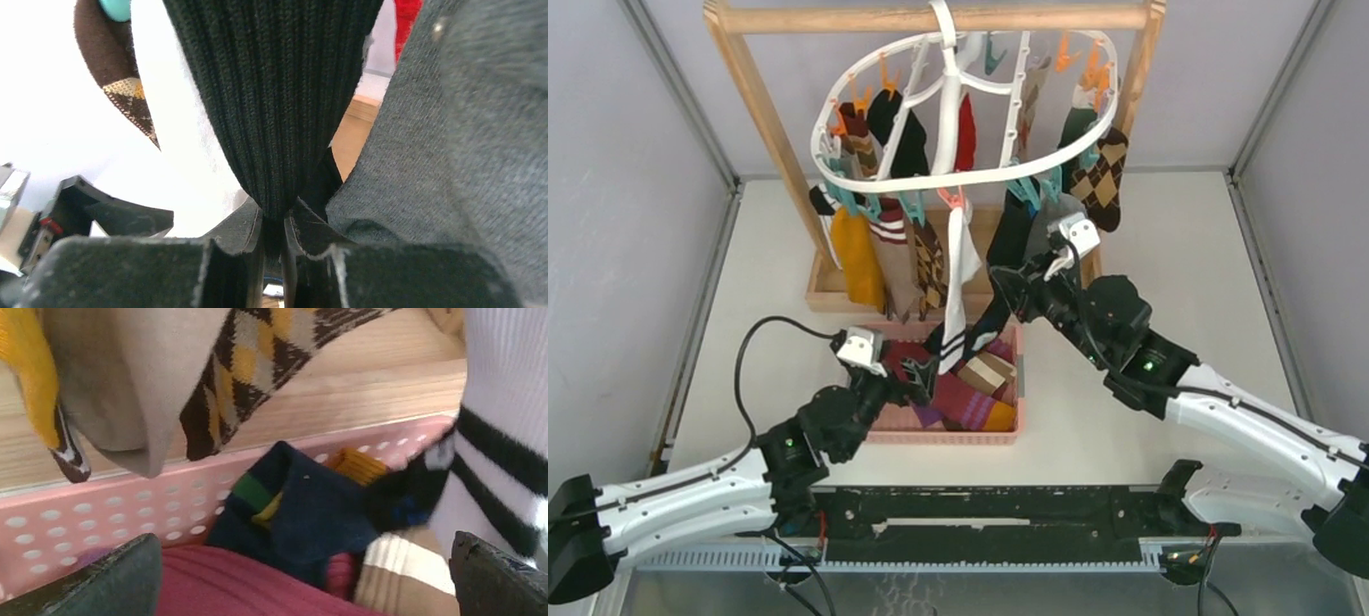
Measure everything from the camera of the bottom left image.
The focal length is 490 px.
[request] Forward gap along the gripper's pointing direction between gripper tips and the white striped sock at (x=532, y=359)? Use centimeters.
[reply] Around 2.4 centimeters to go.
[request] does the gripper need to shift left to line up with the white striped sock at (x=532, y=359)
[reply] No
